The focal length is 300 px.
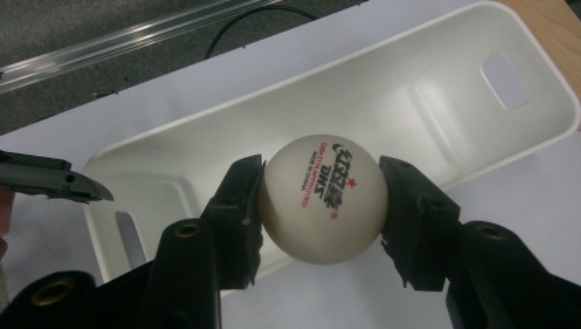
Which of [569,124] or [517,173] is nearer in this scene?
[569,124]

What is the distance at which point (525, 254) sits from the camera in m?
0.062

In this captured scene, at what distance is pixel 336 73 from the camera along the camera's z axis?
0.191m

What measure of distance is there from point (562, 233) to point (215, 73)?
1.103 feet

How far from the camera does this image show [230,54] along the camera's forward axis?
291mm

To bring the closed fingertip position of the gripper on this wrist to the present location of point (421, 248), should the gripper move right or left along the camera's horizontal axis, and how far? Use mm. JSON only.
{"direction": "right", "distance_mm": 24}

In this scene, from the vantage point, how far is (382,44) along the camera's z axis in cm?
18.3

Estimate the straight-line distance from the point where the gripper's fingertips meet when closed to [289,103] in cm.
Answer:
10.4

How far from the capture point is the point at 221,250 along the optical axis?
7.8 centimetres

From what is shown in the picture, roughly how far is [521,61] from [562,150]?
5.28 inches

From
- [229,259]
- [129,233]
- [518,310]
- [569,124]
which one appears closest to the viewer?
[518,310]

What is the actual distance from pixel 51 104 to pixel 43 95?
49 millimetres

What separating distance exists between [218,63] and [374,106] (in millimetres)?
154

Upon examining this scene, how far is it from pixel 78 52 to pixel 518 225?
4.234 feet

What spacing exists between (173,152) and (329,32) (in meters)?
0.195

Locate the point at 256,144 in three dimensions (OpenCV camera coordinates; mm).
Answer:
(-28, -17, 254)

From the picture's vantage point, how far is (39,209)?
0.255 metres

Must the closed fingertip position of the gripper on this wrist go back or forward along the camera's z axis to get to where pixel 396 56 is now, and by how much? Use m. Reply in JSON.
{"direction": "forward", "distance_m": 0.096}

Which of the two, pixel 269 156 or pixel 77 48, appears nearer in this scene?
pixel 269 156

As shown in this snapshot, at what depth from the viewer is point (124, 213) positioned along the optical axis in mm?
208

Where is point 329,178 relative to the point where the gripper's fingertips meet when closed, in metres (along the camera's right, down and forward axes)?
(0.002, -0.002, -0.028)

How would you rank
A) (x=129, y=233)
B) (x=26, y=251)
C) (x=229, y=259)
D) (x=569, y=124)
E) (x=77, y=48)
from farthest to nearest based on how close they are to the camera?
(x=77, y=48), (x=26, y=251), (x=129, y=233), (x=569, y=124), (x=229, y=259)

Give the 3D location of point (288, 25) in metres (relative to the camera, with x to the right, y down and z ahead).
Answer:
(-0.006, -0.505, 1.080)

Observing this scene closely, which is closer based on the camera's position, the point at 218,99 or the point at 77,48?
the point at 218,99

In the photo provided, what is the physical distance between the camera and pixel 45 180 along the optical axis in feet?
0.377

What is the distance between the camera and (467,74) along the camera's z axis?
234mm

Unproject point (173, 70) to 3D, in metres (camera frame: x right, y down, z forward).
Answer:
(-0.407, -0.326, 1.035)
